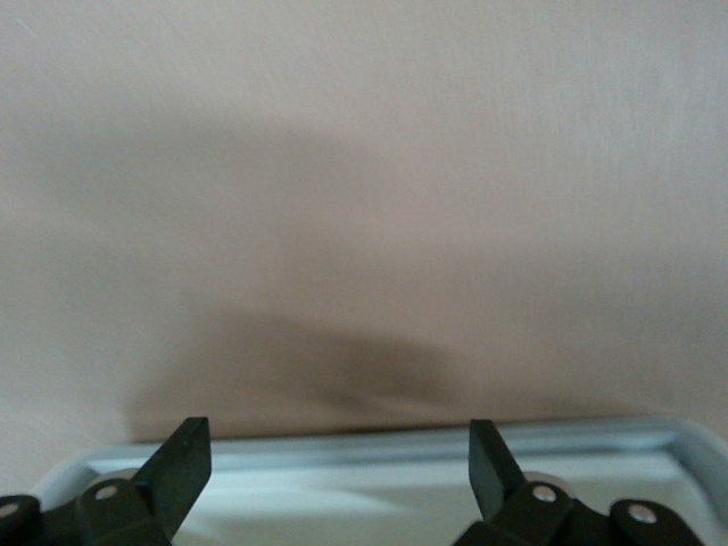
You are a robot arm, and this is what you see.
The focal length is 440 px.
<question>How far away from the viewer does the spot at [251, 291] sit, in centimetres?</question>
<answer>approx. 18.5 centimetres</answer>
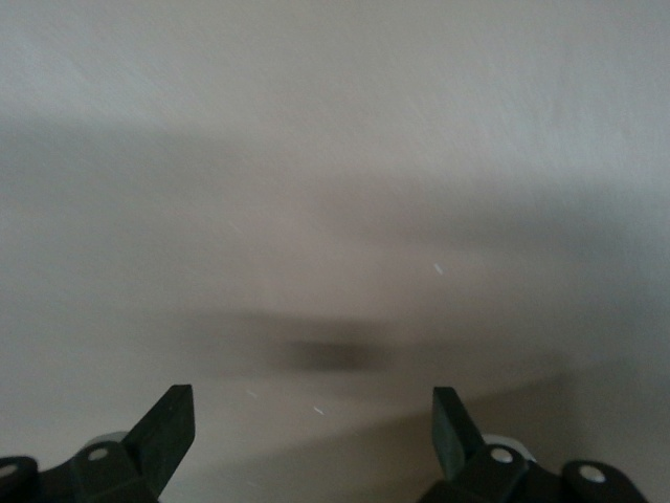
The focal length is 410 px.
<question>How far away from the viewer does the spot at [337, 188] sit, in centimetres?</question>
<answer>approx. 17.8 centimetres</answer>
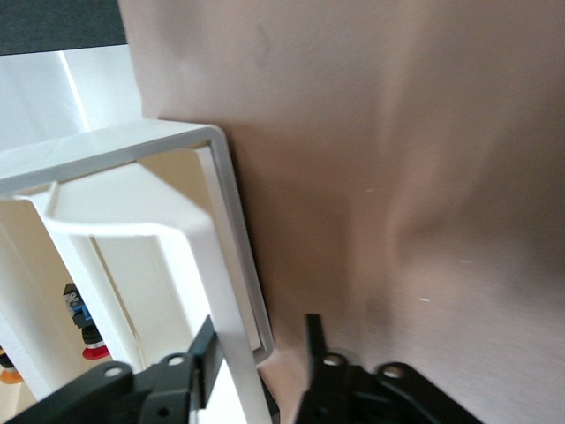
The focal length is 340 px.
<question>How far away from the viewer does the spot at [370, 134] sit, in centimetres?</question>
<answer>approx. 16.1 centimetres</answer>
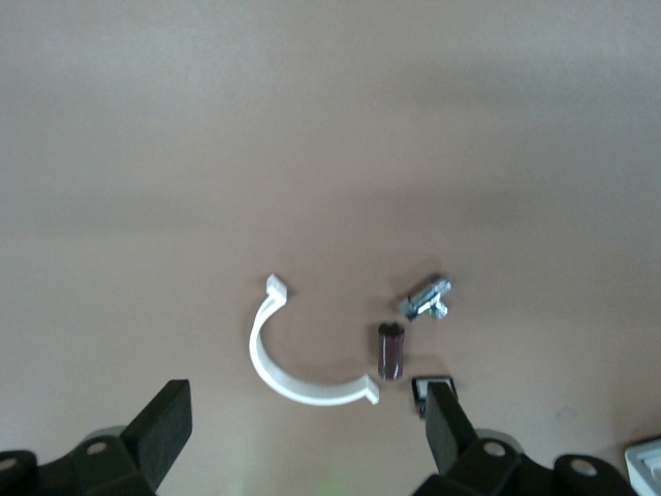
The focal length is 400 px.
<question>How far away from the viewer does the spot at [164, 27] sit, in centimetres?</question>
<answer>approx. 33.3 centimetres</answer>
